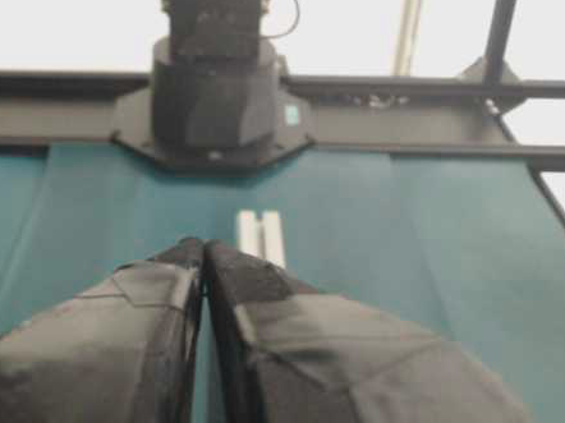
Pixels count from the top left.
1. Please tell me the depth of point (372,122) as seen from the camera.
approximately 33.1 inches
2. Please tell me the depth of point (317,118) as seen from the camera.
approximately 33.0 inches
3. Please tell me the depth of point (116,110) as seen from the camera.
approximately 30.7 inches
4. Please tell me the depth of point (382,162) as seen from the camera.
approximately 29.8 inches
